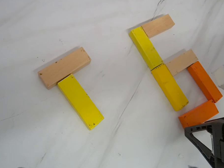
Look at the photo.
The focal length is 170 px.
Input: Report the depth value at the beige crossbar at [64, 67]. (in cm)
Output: 28.0 cm
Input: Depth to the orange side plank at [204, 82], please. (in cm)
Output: 36.6 cm
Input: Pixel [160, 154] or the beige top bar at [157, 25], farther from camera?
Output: the beige top bar at [157, 25]
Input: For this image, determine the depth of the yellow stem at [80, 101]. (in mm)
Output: 271 mm
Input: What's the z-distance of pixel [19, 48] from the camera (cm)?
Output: 28.2 cm
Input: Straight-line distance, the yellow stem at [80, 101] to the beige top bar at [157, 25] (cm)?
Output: 24.1 cm
